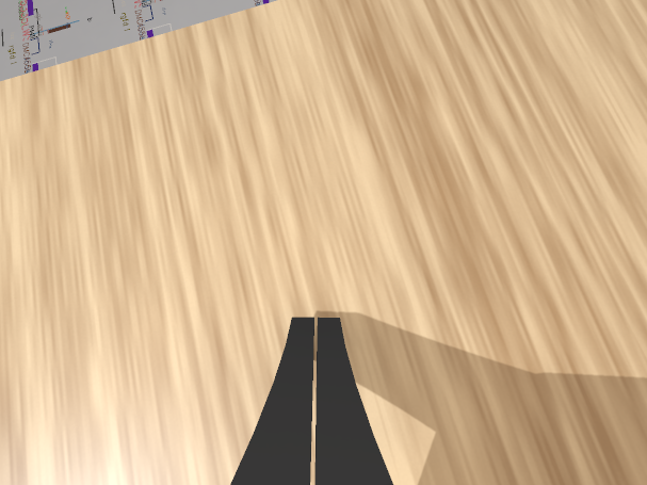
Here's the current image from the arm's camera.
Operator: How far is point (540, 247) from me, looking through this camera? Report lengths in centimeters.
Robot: About 14.5 cm
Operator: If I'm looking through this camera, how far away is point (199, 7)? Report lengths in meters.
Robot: About 1.086 m
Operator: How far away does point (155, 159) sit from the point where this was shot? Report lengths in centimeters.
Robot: About 16.7 cm
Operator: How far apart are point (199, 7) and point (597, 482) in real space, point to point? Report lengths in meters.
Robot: About 1.176 m
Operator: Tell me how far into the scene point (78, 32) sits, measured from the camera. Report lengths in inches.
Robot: About 43.2 in
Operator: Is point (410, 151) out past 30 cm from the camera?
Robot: No
